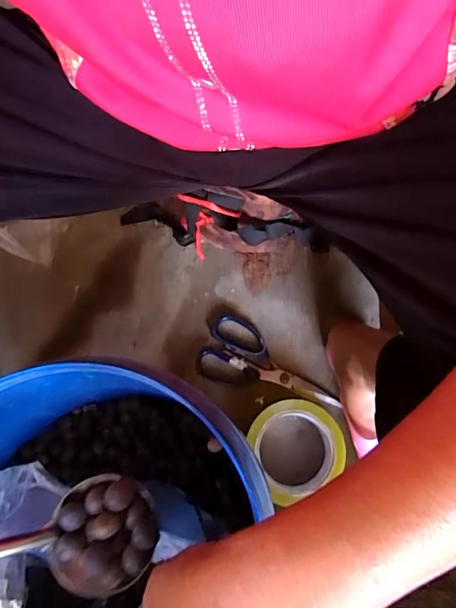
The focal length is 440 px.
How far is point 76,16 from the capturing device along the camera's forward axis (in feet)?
0.603

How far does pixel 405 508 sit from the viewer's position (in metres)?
0.143

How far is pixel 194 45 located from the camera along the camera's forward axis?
0.169 m

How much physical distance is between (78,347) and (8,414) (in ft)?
0.717

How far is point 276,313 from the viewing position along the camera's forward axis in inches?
22.78

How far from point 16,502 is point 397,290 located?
274mm

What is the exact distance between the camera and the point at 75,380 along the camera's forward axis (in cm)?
35.4

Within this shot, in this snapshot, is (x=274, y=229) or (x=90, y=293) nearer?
(x=274, y=229)

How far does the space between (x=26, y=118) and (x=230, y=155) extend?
141 mm

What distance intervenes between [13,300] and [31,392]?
0.296 m

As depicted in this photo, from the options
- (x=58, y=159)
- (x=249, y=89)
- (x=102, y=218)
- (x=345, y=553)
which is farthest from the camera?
(x=102, y=218)

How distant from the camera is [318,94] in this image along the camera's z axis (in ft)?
0.608

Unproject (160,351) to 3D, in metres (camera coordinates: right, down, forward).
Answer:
(-0.082, 0.058, 0.574)

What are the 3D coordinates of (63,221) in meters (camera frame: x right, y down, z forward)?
(-0.221, -0.115, 0.623)

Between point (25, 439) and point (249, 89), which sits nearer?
point (249, 89)

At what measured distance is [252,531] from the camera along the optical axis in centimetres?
17.2

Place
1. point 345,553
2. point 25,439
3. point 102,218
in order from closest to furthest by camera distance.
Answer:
point 345,553 → point 25,439 → point 102,218

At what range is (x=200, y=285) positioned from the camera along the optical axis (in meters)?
0.596

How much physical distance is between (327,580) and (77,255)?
54.8cm

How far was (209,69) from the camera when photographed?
0.600 feet

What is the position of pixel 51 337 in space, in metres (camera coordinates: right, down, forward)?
(-0.221, 0.040, 0.590)

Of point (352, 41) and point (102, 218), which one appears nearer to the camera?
point (352, 41)

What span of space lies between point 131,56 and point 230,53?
0.054 metres
